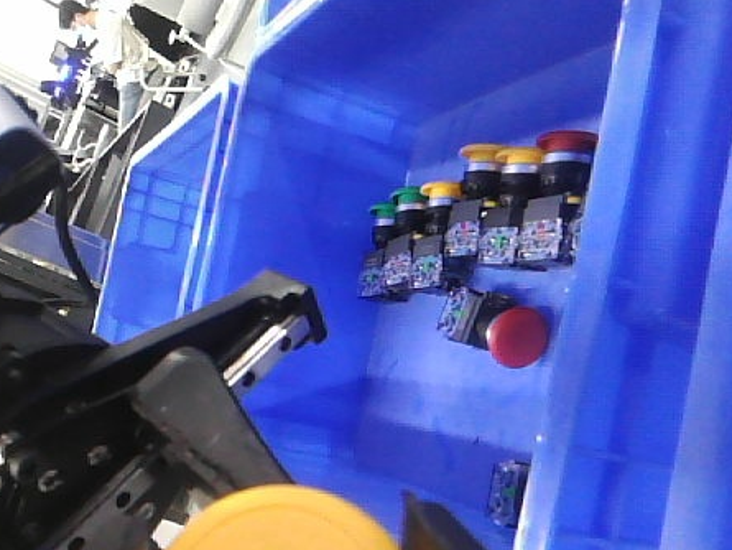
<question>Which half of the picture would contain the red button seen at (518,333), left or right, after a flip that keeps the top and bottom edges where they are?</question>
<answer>left</answer>
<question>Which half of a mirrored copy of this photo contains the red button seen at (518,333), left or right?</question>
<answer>left</answer>
